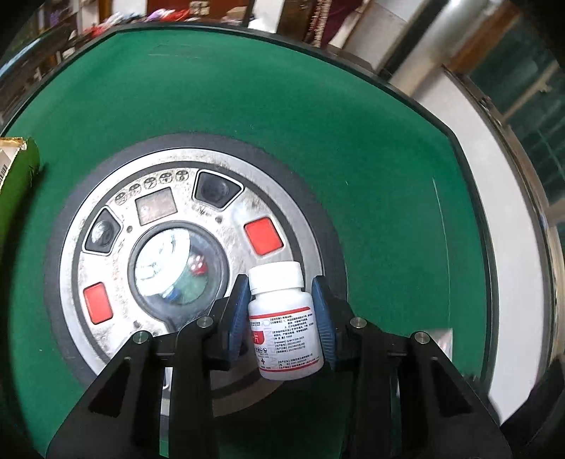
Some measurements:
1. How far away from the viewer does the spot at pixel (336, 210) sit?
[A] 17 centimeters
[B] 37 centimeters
[A]
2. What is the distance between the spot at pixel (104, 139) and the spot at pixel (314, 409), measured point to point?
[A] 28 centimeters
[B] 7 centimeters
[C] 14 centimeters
[A]
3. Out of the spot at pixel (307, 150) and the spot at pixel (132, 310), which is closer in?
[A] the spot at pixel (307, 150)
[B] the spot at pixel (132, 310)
[B]
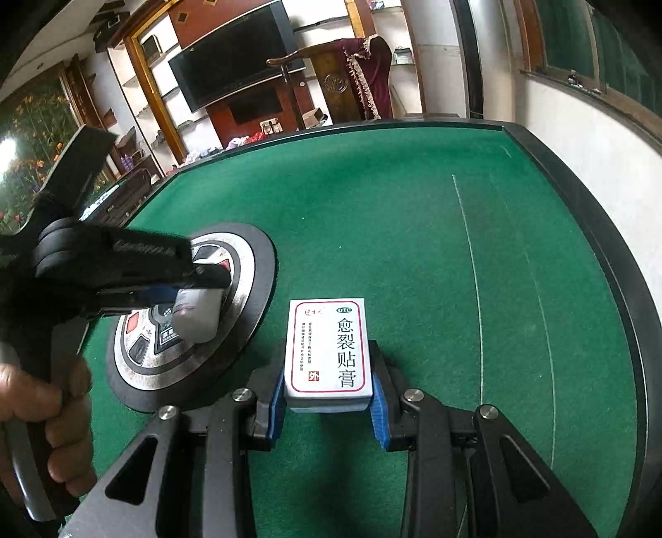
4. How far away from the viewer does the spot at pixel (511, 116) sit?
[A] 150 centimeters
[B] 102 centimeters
[B]
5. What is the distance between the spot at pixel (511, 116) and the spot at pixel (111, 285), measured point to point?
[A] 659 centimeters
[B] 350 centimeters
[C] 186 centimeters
[C]
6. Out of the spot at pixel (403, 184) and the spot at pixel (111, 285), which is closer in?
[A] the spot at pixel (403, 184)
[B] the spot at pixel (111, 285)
[B]
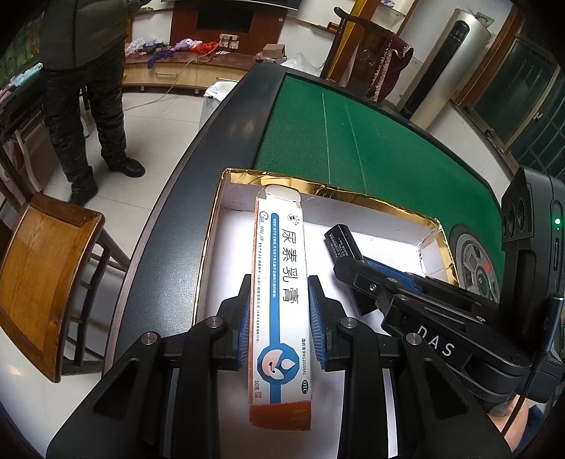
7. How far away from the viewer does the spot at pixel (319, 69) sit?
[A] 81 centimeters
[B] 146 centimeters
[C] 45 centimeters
[B]
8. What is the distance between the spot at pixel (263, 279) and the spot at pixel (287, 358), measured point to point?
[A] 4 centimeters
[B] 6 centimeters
[A]
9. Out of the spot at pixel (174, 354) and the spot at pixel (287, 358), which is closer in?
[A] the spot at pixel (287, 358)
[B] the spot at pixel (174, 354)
[B]
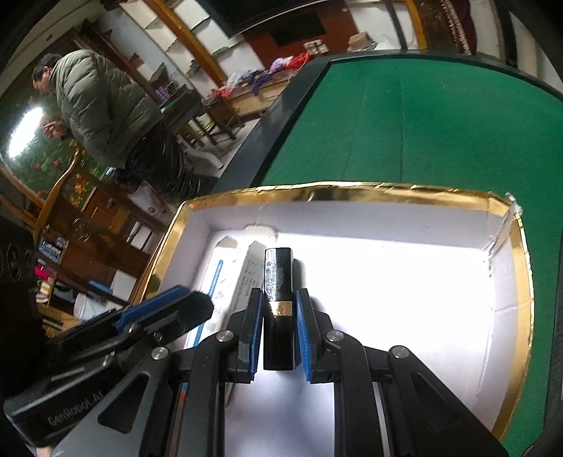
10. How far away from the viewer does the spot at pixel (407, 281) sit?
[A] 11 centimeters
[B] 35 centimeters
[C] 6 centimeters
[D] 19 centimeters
[A]
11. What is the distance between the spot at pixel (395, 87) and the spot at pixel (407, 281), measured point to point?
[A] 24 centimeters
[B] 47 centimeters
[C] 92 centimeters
[A]
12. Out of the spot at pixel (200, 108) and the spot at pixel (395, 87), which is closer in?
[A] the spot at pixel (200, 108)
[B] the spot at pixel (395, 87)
[B]
